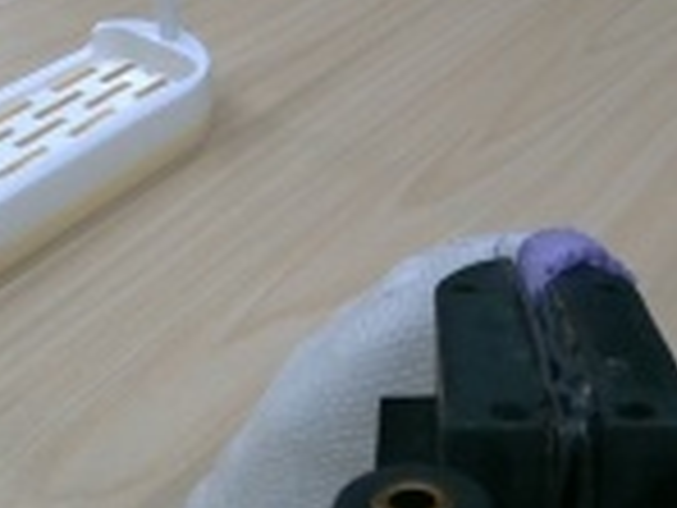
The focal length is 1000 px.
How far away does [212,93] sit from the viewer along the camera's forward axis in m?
0.41

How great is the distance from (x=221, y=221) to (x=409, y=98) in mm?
106

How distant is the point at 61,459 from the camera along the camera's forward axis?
0.897 ft

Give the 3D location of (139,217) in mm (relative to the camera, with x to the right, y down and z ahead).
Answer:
(-67, -12, 351)

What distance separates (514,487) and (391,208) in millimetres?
280

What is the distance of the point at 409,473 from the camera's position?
0.07 meters

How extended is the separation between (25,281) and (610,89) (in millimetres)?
247

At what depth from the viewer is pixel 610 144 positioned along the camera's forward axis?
38.7cm

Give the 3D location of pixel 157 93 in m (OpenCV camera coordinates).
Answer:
(-0.063, -0.057, 0.362)

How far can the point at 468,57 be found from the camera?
43.5 cm

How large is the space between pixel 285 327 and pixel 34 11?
0.749ft

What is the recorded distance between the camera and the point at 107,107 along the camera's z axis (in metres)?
0.38

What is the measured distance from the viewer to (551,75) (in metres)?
0.43

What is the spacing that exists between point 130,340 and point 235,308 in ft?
0.11

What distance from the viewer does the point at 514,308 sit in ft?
0.32

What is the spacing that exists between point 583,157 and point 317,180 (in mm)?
104

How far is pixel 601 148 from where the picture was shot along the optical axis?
38.6 cm

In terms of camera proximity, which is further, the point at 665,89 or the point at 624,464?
the point at 665,89

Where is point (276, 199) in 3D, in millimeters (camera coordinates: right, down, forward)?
(-21, -19, 359)
